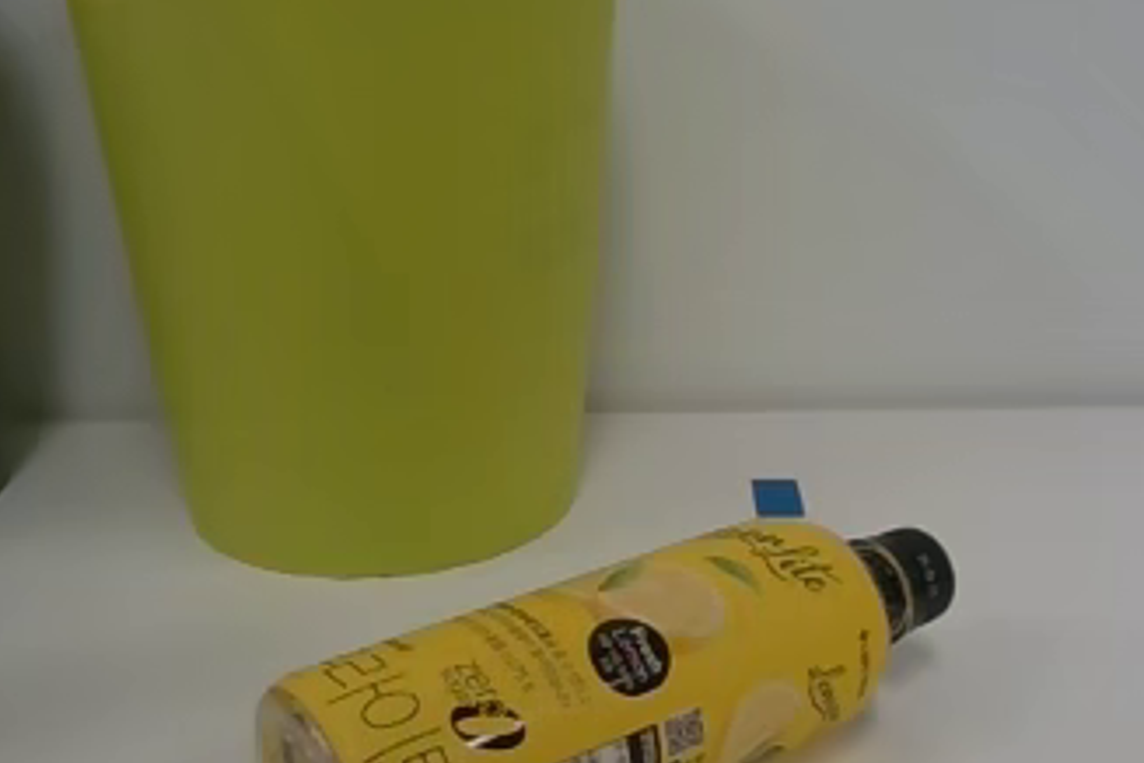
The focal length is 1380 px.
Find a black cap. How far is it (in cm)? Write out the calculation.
Position in the image: (918, 579)
Endpoints: (893, 532), (931, 622)
Apparent size = √((931 − 893)² + (622 − 532)²) = 98 px
Physical size ≈ 2.9 cm
Depth = focal length × physical size ÷ apparent size = 1380 × 2.9 ÷ 98 = 40.8 cm
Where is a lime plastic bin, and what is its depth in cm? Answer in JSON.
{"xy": [358, 211], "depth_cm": 43.1}
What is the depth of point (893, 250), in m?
0.62
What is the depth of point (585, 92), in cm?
46.4
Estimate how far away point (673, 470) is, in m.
0.58
